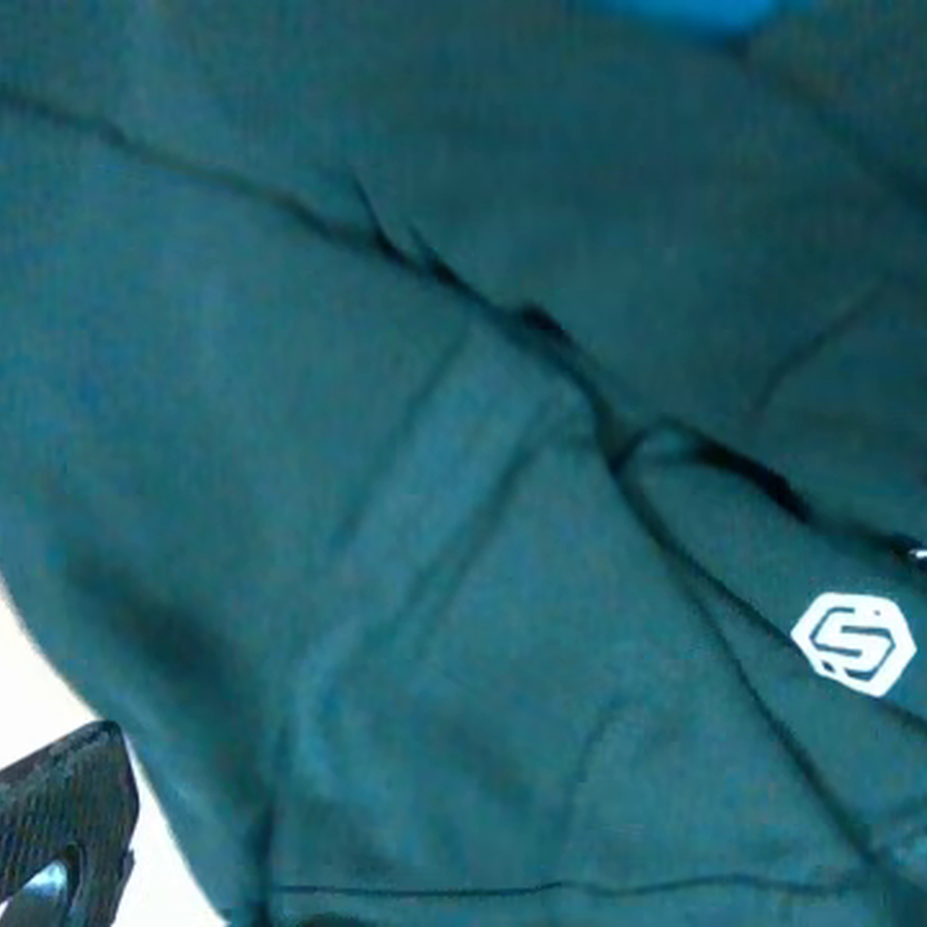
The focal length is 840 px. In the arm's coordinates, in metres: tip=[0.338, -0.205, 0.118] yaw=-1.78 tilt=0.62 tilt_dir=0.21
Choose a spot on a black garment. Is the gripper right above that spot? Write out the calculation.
Black garment: pixel (467, 338)
Spot straight below the gripper: (673, 674)
Offset right in the picture ≈ -0.051 m
Offset up in the picture ≈ 0.080 m
Picture right, in the arm's axes = (cos(yaw), sin(yaw)) = (cos(-1.78), sin(-1.78)) = (-0.208, -0.978)
Picture up, in the arm's axes = (-sin(yaw), cos(yaw)) = (0.978, -0.208)
Move = offset right · picture right + offset up · picture up = -0.051 · (-0.208, -0.978) + 0.080 · (0.978, -0.208) = (0.089, 0.033) m
Target = tip + move = (0.338, -0.205) + (0.089, 0.033) = (0.427, -0.172) m
Distance to move = √(0.089² + 0.033²) = 0.095 m
Lined up (within 0.02 m)? 0.095 ≥ 0.02, so no
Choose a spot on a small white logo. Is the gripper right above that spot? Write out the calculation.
Small white logo: pixel (851, 634)
Spot straight below the gripper: (673, 674)
Offset right in the picture ≈ 0.038 m
Offset up in the picture ≈ 0.010 m
Picture right, in the arm's axes = (cos(yaw), sin(yaw)) = (cos(-1.78), sin(-1.78)) = (-0.208, -0.978)
Picture up, in the arm's axes = (-sin(yaw), cos(yaw)) = (0.978, -0.208)
Move = offset right · picture right + offset up · picture up = 0.038 · (-0.208, -0.978) + 0.010 · (0.978, -0.208) = (0.002, -0.039) m
Target = tip + move = (0.338, -0.205) + (0.002, -0.039) = (0.340, -0.244) m
Distance to move = √(0.002² + (-0.039)²) = 0.039 m
Lined up (within 0.02 m)? 0.039 ≥ 0.02, so no
